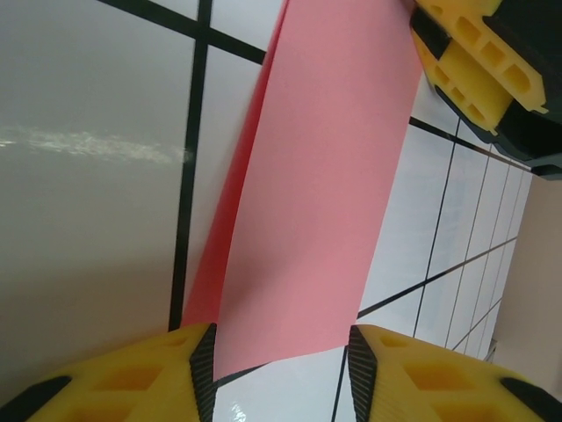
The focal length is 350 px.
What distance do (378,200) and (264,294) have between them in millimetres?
78

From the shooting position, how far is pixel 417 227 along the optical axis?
212 millimetres

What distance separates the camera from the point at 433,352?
2.87 inches

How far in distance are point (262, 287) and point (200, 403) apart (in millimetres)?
46

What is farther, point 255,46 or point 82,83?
point 255,46

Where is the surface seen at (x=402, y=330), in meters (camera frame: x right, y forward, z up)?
(0.083, 0.233, -0.079)

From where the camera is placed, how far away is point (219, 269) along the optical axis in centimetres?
10.2

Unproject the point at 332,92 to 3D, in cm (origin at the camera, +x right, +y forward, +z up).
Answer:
(1.9, 12.4, 4.3)

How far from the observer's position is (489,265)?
0.420 m

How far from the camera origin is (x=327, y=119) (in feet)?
0.409

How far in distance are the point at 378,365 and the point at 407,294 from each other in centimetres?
17.0

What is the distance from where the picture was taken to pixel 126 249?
8.0 cm

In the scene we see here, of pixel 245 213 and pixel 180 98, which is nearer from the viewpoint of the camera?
pixel 180 98

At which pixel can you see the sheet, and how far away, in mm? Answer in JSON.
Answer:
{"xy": [325, 176], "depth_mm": 131}

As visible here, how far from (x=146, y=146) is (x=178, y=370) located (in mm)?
48

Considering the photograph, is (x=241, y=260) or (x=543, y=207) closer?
(x=241, y=260)

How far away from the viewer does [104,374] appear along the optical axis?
0.218 ft

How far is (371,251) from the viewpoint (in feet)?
0.564
